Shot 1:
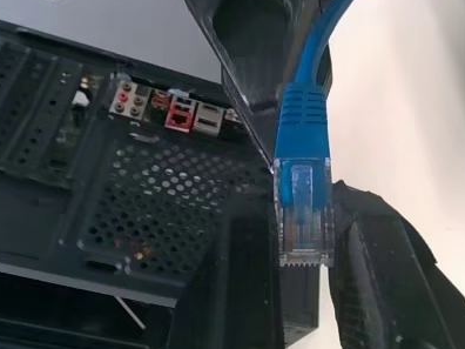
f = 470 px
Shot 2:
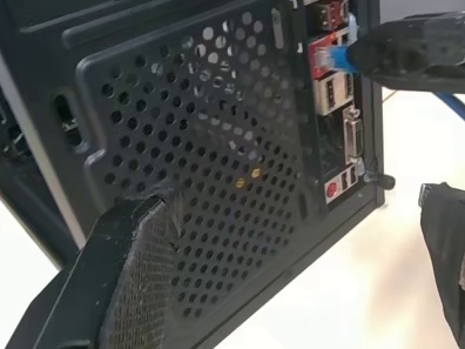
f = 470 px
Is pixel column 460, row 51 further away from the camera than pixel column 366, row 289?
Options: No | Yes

No

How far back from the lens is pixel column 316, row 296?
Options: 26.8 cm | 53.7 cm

26.8 cm

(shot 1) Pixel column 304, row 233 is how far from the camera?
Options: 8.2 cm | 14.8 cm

8.2 cm

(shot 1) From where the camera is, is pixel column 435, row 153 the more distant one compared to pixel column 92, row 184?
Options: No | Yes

No

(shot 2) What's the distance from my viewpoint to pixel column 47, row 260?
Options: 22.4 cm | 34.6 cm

34.6 cm

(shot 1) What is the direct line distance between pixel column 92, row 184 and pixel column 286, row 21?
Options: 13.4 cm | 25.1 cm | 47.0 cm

25.1 cm

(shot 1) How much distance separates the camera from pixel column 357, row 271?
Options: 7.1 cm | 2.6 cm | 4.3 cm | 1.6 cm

7.1 cm

